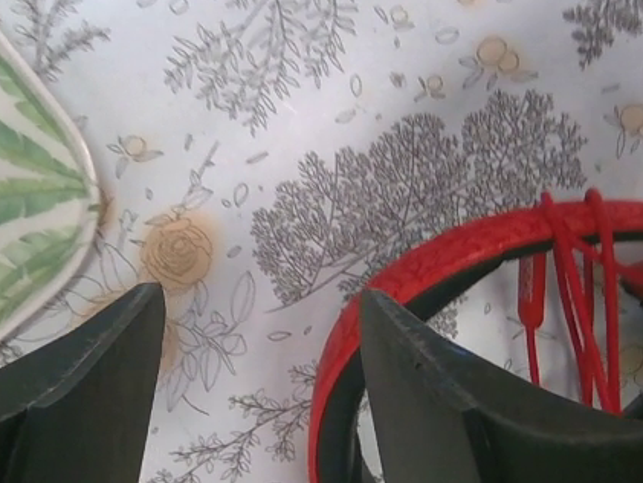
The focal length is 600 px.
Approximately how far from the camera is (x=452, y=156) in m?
0.233

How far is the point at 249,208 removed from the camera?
0.228 metres

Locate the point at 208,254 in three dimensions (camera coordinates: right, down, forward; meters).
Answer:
(-0.044, 0.005, 0.229)

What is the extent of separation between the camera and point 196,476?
238 mm

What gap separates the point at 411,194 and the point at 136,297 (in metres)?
0.130

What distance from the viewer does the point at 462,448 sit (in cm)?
7.7

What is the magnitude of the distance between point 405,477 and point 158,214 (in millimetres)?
151

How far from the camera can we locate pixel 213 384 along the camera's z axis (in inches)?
9.23

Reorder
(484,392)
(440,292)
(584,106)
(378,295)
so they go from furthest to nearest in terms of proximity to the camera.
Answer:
(584,106) → (440,292) → (378,295) → (484,392)

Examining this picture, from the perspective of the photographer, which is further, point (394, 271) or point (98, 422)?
point (394, 271)

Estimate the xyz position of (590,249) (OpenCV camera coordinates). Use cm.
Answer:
(7.5, 0.2, 17.5)

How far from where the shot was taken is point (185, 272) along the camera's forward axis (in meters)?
0.229

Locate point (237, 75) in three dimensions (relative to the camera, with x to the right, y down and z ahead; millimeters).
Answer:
(-32, -62, 222)

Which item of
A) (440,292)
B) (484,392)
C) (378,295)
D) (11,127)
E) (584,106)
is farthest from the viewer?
(584,106)

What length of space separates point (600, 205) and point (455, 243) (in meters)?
0.042

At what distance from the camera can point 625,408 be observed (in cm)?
25.0

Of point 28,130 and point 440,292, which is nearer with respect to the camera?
point 440,292

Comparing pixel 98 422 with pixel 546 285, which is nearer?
pixel 98 422

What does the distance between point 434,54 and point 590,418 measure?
17.8cm

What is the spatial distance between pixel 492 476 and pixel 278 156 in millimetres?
174

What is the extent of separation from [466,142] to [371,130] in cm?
3.6

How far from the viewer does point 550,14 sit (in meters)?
0.230

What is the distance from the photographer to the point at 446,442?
8.3 cm
